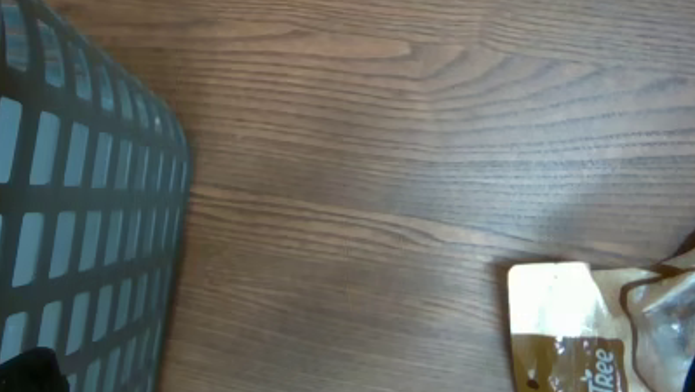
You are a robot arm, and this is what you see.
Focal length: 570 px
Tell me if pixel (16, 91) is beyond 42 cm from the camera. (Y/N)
N
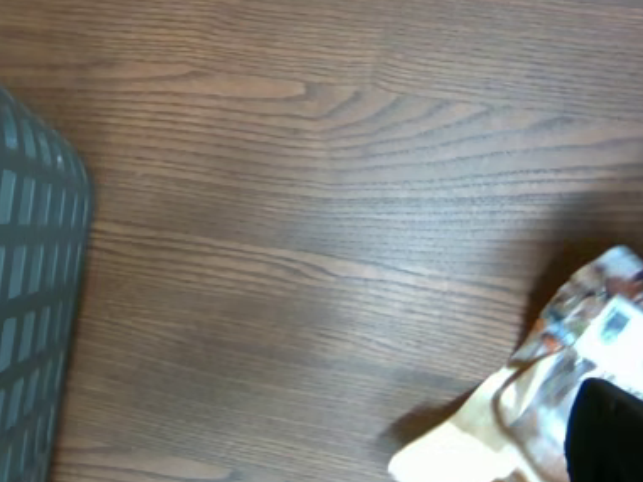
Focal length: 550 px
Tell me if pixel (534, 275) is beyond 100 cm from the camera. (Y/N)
N
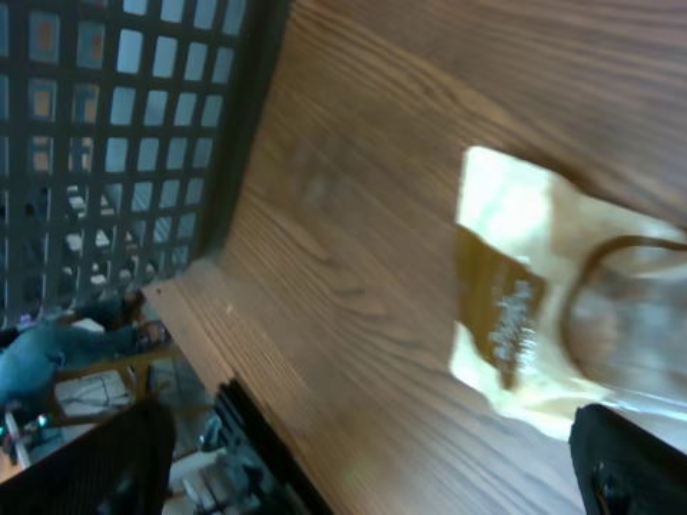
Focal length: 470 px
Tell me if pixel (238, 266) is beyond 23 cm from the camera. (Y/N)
Y
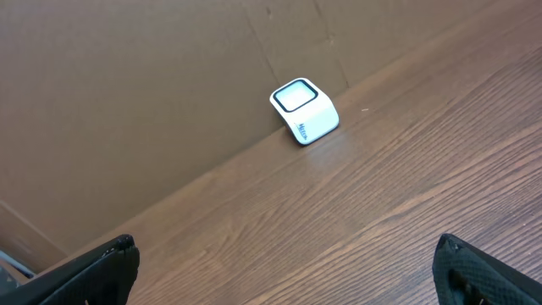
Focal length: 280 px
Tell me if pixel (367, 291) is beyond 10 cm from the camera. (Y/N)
Y
